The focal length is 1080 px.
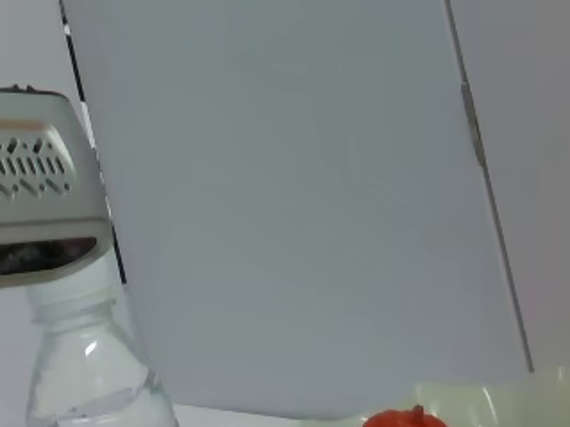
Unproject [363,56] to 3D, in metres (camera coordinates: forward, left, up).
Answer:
(0.684, -0.050, 0.099)

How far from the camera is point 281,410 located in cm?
82.2

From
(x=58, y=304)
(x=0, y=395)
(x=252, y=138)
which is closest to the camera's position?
(x=58, y=304)

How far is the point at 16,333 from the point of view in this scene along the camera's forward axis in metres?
0.889

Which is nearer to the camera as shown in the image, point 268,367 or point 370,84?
point 370,84

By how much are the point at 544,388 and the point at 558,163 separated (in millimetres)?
120

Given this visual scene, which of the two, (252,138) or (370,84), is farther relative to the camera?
(252,138)

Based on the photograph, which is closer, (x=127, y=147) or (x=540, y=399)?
(x=540, y=399)

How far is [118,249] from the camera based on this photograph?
0.949 m

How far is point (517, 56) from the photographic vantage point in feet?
1.970

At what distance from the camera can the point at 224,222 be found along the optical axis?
82.9cm

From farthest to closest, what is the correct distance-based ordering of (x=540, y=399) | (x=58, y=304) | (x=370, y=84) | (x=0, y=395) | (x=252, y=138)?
(x=0, y=395) → (x=252, y=138) → (x=370, y=84) → (x=540, y=399) → (x=58, y=304)

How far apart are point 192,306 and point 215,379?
6.1cm

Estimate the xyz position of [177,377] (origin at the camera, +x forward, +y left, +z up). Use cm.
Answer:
(92.2, 9.1, -13.9)

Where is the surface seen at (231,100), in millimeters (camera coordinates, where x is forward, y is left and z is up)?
(792, 39, 83)

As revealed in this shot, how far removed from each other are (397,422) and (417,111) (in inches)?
9.07

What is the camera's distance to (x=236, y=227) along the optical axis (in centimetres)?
81.9

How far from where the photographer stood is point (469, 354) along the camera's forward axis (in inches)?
26.68

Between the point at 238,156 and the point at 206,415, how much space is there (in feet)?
0.712

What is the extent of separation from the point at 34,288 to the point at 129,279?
0.544m

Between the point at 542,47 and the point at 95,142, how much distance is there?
46.6 cm

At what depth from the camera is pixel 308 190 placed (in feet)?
2.462

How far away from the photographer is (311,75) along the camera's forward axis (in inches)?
28.47
